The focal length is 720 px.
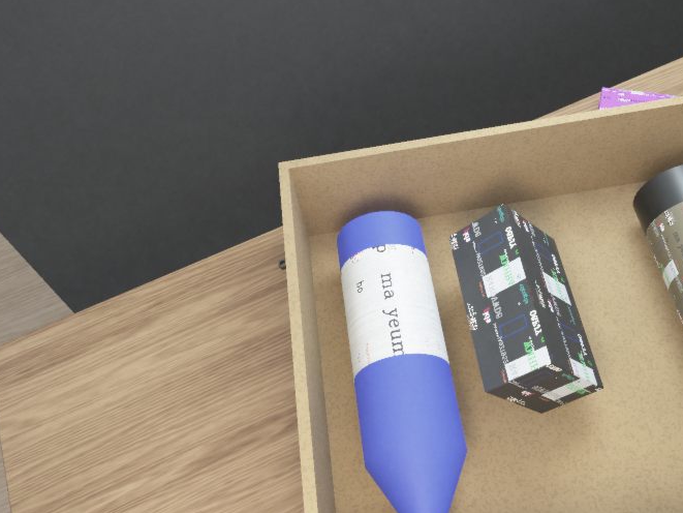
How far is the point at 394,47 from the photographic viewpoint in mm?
1057

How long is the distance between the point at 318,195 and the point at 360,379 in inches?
8.33

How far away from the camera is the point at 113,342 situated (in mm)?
763

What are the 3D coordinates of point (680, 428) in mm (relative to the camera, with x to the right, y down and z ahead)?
(304, 154, 631)

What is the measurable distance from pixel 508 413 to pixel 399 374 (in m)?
0.130

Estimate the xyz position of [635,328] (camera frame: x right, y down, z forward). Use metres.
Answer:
(0.288, 0.070, 0.689)

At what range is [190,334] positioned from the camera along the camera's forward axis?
2.480 ft

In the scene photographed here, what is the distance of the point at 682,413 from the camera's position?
0.638 meters

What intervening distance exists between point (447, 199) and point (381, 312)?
0.633 ft

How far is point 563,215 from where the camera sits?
2.534 ft

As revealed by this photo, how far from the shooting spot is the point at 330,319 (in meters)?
0.740

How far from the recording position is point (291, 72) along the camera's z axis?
1018 mm

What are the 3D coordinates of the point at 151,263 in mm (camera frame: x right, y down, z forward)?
(-317, 11, 1207)

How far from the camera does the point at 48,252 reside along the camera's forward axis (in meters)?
1.095

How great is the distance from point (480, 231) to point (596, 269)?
0.155 meters

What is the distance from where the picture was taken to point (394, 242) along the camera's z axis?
67.8 centimetres
